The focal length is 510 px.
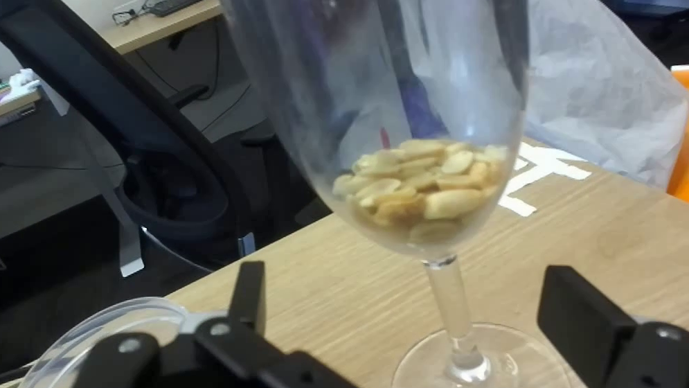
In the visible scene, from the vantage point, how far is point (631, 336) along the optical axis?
4.72 inches

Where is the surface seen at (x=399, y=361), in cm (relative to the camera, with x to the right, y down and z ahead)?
(2.9, 8.7, 26.4)

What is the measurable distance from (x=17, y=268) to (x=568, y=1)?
2.838 meters

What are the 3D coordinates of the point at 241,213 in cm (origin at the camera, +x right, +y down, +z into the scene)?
(-22.2, 4.2, 108.0)

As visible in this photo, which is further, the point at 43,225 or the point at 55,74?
the point at 43,225

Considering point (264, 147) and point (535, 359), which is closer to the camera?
point (535, 359)

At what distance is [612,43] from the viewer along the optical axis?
1.778ft

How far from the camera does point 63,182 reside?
8.578 ft

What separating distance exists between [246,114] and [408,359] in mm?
2405

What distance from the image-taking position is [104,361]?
97 millimetres

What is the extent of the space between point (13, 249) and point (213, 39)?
5.289 feet

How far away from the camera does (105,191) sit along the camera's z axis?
92.11 inches

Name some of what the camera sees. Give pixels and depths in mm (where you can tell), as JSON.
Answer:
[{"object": "clear wine glass", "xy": [385, 104]}, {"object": "pale wooden tabletop", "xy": [665, 271], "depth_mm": 267}, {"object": "black chair", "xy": [166, 174], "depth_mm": 1202}, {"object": "whitish plastic bag", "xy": [595, 84], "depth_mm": 528}]

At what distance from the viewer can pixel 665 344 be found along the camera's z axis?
0.112m

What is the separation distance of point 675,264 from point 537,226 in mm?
73

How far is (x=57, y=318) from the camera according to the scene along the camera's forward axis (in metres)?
2.052

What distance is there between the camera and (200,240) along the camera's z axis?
1166 mm

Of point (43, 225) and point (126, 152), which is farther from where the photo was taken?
point (43, 225)
